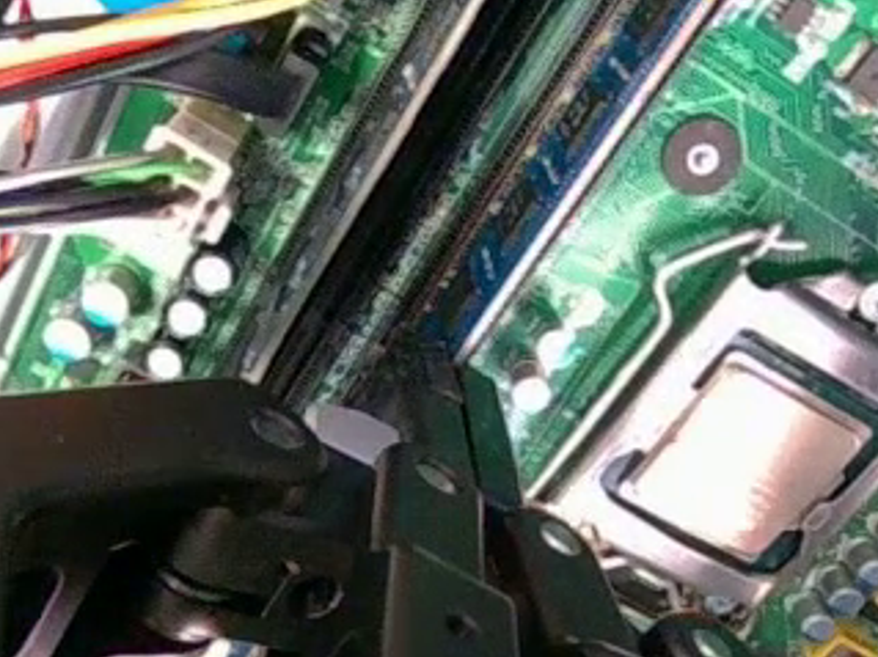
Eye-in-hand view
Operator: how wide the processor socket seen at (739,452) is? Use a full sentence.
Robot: Edge to edge, the processor socket seen at (739,452) spans 5.6 centimeters.
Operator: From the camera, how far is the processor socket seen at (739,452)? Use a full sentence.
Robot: The camera sees the processor socket seen at (739,452) at a depth of 18.5 centimeters.
